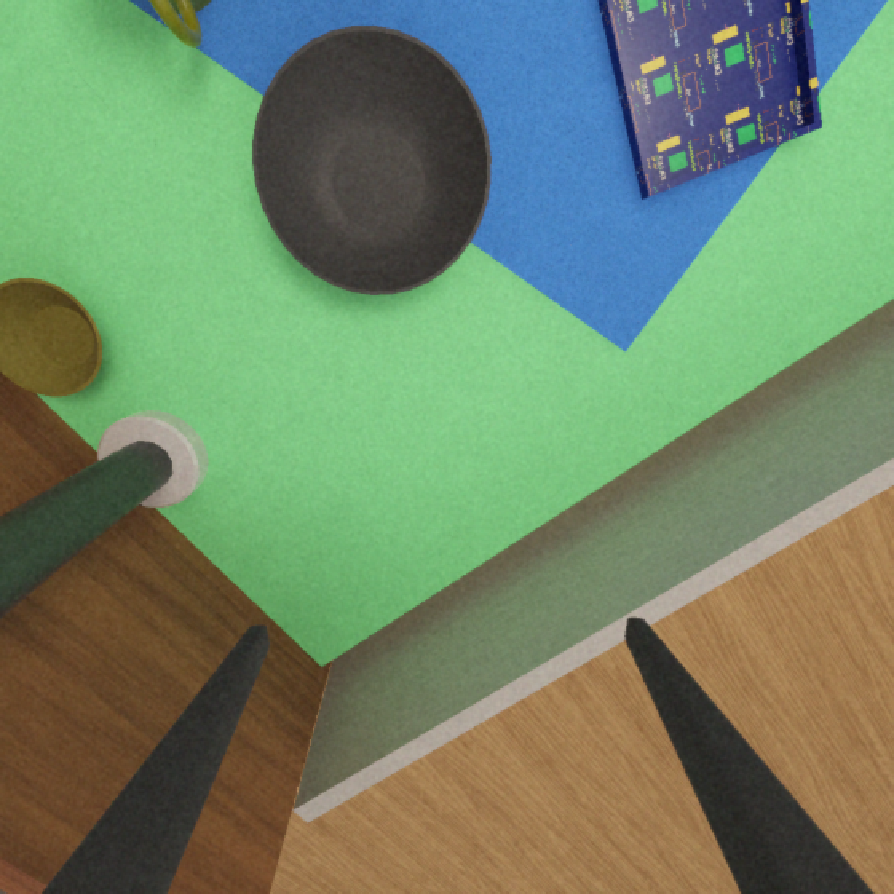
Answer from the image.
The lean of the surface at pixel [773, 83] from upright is 90 deg.
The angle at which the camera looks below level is 71 deg.
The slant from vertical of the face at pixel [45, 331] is 90 deg.
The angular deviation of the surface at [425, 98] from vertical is 45 deg.
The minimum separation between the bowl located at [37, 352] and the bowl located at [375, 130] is 17.1cm.
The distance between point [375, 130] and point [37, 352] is 34.6cm.
